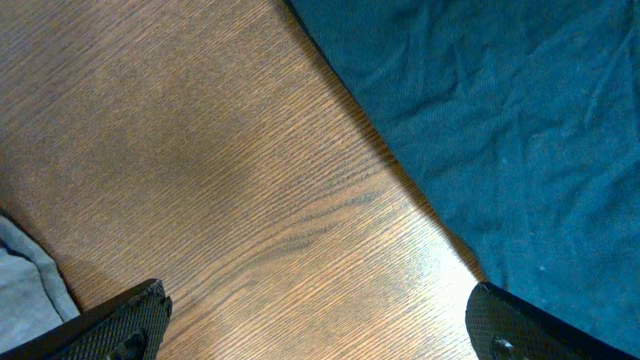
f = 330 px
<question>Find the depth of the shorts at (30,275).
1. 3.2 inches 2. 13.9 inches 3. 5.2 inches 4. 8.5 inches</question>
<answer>4.</answer>
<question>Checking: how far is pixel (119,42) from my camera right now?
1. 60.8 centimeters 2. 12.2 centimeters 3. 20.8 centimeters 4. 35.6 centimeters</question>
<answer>3.</answer>
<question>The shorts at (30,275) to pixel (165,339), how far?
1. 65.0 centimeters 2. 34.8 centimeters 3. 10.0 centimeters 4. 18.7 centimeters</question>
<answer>3.</answer>
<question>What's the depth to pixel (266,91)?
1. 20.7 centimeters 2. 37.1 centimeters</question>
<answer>1.</answer>
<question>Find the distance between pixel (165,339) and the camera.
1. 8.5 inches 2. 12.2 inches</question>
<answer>1.</answer>
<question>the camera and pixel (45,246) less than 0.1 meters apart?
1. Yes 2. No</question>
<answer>2.</answer>
